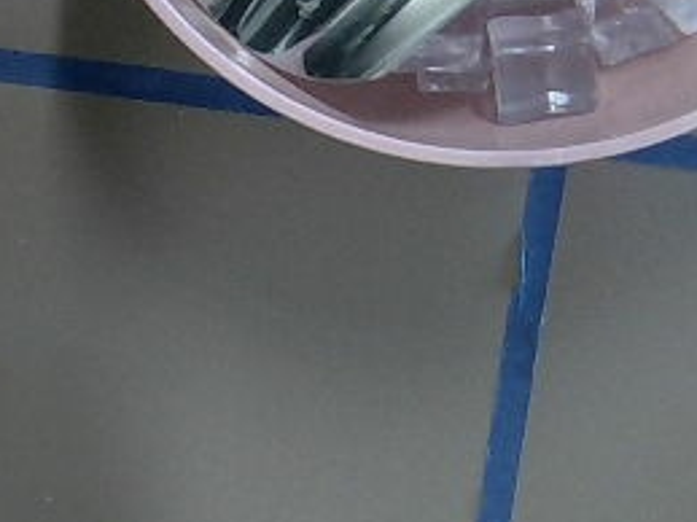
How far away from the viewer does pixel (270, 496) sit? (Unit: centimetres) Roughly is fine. 38 centimetres
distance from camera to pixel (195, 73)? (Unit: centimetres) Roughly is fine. 37 centimetres
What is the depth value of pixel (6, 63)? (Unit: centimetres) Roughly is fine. 37 centimetres
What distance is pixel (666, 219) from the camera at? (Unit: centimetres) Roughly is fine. 39 centimetres
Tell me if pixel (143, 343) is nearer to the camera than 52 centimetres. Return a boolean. true
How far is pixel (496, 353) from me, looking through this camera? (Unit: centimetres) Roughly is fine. 38 centimetres
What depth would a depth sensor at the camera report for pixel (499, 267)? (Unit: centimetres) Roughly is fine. 38 centimetres
